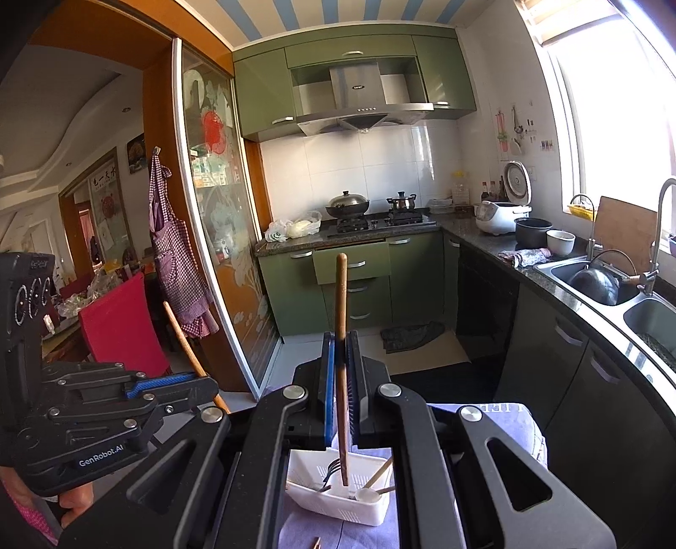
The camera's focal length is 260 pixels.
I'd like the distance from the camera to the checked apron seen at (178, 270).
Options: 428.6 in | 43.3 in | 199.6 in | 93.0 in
43.3 in
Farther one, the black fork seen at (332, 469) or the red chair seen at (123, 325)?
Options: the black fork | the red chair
the red chair
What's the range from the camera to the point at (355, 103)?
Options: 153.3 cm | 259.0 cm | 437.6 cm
153.3 cm
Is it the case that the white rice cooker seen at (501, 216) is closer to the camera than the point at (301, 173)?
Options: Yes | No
Yes
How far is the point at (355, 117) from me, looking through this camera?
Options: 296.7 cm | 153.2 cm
153.2 cm
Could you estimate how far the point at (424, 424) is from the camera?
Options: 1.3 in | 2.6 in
2.6 in
